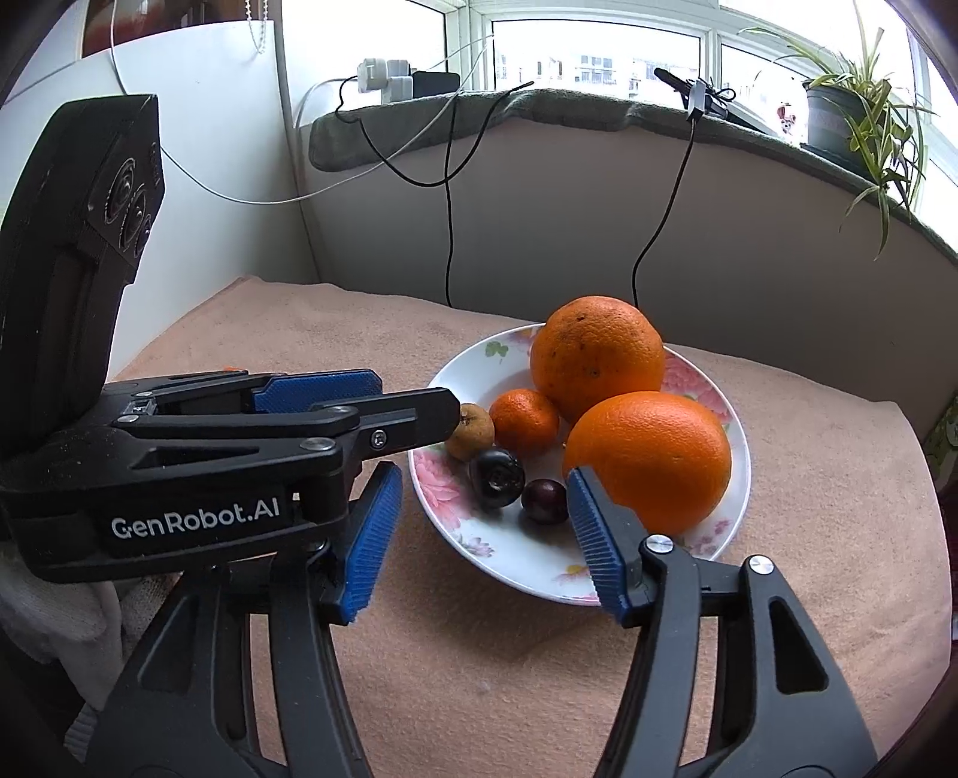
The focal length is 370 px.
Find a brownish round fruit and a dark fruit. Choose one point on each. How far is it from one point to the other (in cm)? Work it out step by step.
Brownish round fruit: at (597, 349), depth ≈ 17.3 cm
Dark fruit: at (497, 476), depth ≈ 15.6 cm
Difference in the image plane ≈ 7.5 cm
Depth difference = 17.3 - 15.6 = 1.7 cm
Total distance = √(difference in the image plane² + depth difference²) = √(7.5² + 1.7²) = 7.7 cm
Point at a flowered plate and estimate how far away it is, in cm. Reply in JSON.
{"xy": [540, 560], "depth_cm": 13.5}
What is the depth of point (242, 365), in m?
0.276
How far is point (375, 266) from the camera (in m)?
0.502
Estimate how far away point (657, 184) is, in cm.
30.4
